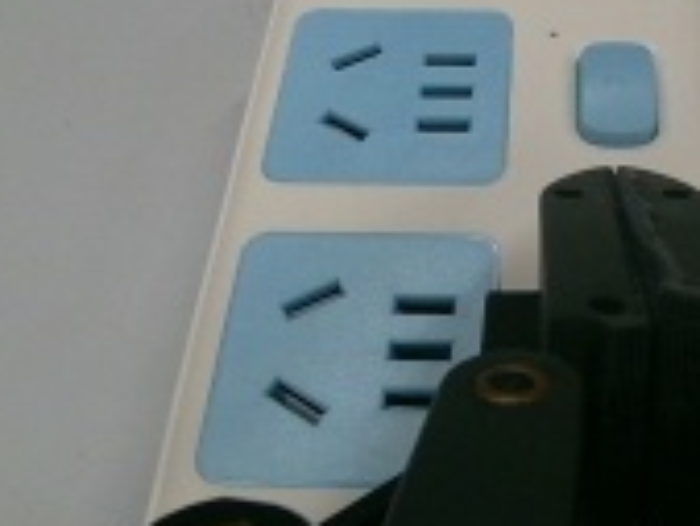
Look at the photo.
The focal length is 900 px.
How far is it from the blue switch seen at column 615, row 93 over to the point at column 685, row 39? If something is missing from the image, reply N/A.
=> 17 mm.
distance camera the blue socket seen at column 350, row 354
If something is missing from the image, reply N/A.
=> 113 mm.
